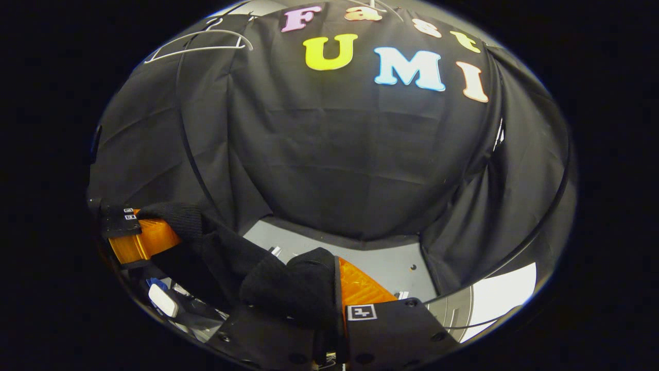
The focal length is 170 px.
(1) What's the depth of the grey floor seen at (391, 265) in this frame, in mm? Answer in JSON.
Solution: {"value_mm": 811}
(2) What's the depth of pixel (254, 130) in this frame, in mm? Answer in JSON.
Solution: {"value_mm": 782}
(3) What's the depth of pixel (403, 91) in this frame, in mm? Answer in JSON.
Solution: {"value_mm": 565}
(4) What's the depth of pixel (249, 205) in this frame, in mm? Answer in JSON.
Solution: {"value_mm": 1023}
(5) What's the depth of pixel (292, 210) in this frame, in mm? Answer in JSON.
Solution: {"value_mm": 1011}
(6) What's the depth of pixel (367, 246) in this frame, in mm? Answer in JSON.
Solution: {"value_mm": 948}
